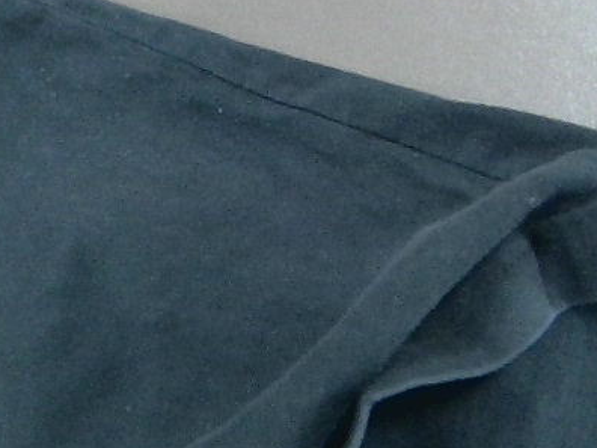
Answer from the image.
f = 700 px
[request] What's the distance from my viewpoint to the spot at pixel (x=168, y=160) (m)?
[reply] 0.196 m
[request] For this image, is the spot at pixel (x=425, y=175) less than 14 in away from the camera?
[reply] yep
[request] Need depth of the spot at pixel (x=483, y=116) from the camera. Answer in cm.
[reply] 18.5 cm
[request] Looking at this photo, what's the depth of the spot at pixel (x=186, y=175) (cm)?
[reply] 19.4 cm
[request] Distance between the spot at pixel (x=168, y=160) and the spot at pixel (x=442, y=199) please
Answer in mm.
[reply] 77 mm
